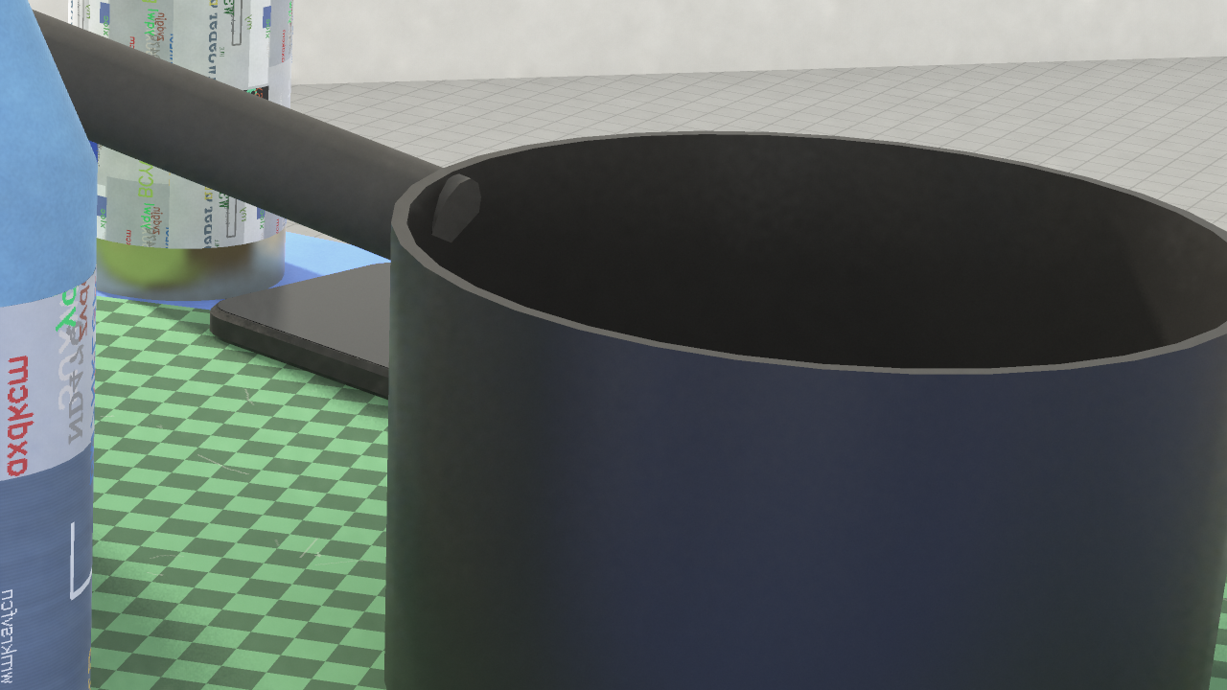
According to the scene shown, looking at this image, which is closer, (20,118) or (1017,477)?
(20,118)

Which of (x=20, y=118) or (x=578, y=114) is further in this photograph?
(x=578, y=114)

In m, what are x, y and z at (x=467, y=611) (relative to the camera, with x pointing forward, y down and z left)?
(0.607, 0.049, 0.027)

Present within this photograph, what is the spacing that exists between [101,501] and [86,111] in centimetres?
10.1

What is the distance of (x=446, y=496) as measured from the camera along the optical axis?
1.990ft

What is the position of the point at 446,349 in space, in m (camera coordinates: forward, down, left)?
(0.599, 0.001, 0.030)

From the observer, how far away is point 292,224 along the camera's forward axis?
11.676 feet

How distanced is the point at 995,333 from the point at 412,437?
15.7cm

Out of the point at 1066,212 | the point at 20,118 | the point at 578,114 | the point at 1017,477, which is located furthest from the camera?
the point at 578,114

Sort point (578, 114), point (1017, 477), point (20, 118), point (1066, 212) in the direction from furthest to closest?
point (578, 114) > point (1066, 212) > point (1017, 477) > point (20, 118)

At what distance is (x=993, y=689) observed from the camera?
58.3 cm

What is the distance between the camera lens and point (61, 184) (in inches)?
20.89

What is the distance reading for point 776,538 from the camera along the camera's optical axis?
56.9 cm

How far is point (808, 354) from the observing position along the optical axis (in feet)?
2.396

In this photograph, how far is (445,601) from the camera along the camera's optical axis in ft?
2.010

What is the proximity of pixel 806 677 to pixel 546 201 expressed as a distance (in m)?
0.158

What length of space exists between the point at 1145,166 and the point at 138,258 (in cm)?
325.5

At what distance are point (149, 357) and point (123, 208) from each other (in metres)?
0.066

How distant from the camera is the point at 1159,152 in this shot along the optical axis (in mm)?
4125

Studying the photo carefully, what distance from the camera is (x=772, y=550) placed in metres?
0.570

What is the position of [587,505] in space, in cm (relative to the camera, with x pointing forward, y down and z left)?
(58.0, 2.8, 0.5)

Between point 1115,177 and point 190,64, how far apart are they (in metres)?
3.189

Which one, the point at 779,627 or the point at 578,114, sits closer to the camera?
the point at 779,627
